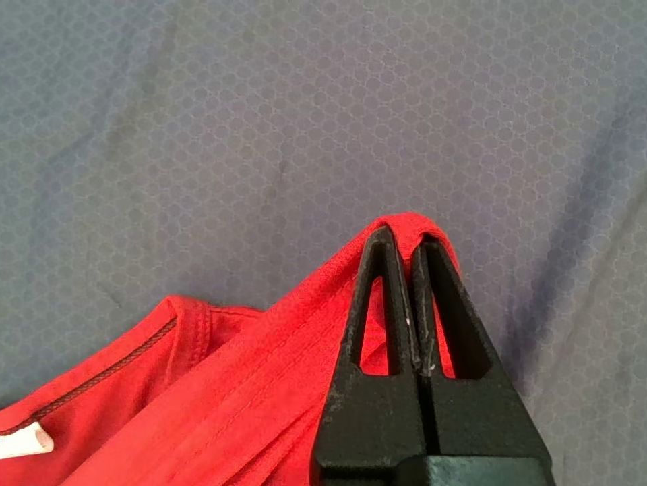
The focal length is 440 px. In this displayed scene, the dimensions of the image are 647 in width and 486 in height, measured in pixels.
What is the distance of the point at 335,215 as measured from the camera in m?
0.212

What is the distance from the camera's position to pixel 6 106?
0.234 metres

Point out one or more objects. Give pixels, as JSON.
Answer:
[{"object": "shirt", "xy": [397, 233]}]

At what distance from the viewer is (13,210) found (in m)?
0.232

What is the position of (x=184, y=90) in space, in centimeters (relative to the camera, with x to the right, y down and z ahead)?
(-7.0, -7.7, 22.6)

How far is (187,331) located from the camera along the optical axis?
0.687 feet

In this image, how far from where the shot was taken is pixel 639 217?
0.189 metres

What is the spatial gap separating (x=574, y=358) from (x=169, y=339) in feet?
0.626

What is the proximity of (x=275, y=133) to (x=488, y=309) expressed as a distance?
5.27 inches

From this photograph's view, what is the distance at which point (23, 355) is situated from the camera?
0.748 feet

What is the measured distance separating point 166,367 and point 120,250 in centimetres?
6.2

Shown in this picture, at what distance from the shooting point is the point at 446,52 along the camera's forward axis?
21.0cm

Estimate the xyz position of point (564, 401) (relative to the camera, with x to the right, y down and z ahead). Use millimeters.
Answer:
(110, 72, 186)

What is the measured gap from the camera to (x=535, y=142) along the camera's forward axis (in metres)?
0.200

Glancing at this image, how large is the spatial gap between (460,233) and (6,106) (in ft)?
0.778
